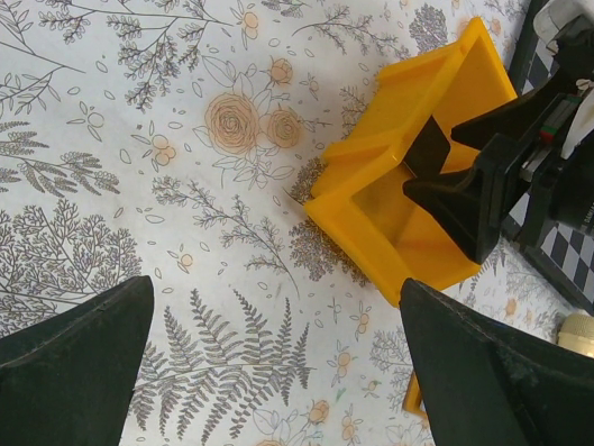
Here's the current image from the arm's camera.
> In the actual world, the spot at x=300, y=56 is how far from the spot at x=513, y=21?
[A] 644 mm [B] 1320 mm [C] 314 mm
[C] 314 mm
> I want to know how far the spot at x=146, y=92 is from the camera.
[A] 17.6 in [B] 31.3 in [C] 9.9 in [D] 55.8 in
[C] 9.9 in
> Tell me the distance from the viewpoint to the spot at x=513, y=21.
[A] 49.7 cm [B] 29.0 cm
[A] 49.7 cm
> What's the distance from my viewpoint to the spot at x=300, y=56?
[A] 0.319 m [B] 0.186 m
[A] 0.319 m
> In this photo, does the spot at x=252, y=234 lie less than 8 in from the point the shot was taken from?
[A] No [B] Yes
[A] No
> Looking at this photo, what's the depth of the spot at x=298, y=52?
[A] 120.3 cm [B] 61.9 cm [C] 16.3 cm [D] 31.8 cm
[D] 31.8 cm
